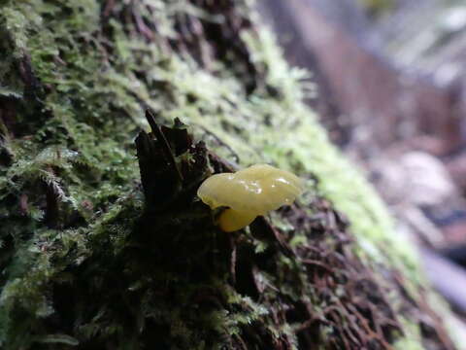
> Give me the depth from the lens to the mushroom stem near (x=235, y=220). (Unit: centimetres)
8.3 cm.
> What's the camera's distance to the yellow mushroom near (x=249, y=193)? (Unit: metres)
0.075 m.
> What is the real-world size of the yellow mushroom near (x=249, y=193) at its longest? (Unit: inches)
0.6 in.
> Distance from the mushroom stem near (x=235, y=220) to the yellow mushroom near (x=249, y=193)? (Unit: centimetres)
0.9 cm.
